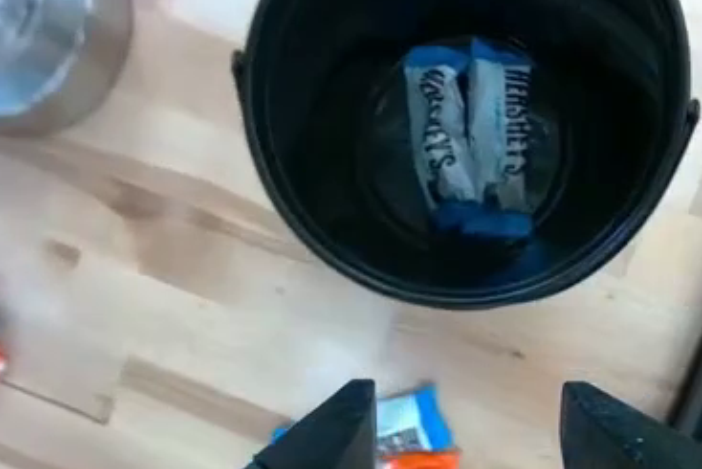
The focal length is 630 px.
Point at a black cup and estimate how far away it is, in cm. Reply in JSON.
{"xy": [592, 20], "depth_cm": 26.3}
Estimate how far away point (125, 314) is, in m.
0.339
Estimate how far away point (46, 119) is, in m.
0.316
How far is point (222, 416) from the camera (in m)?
0.340
